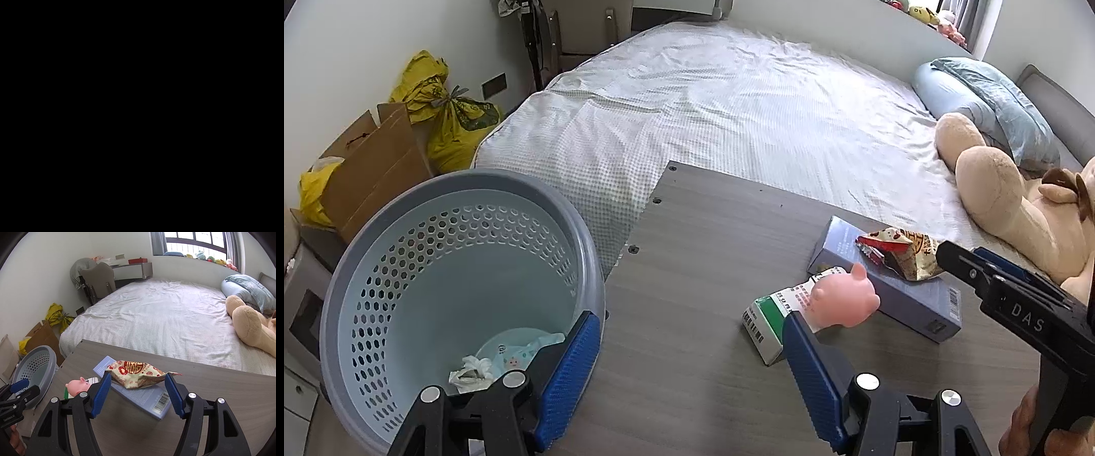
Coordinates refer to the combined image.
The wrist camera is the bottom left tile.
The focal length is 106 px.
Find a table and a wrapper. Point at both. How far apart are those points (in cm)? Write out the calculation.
Table: pixel (215, 396), depth ≈ 14.7 cm
Wrapper: pixel (138, 373), depth ≈ 15.0 cm
Gap in the image plane ≈ 16.0 cm
Depth gap = 15.0 - 14.7 = 0.3 cm
Straight-line distance = √(gap in the image plane² + depth gap²) = √(16.0² + 0.3²) = 16.0 cm
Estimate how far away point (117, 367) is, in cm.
15.5
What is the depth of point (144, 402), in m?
0.139
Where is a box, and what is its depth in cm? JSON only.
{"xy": [138, 396], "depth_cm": 14.7}
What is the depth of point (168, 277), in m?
1.285
